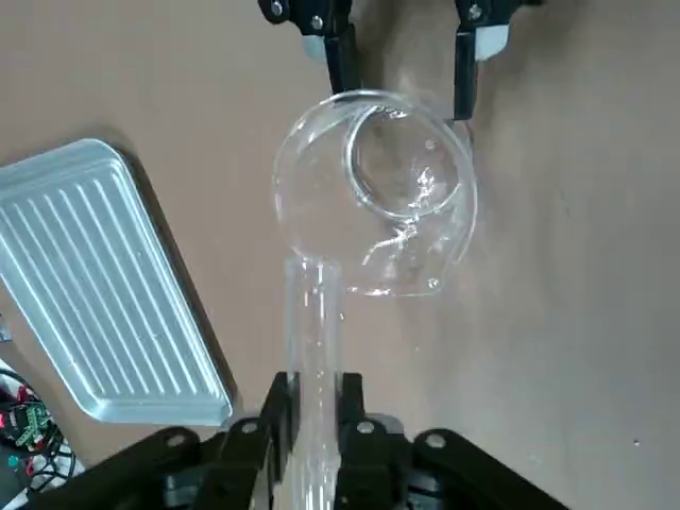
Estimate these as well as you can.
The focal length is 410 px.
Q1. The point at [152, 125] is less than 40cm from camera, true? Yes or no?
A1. yes

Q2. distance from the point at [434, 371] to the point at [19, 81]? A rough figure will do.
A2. 36cm

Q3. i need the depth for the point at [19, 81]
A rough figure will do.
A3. 29cm

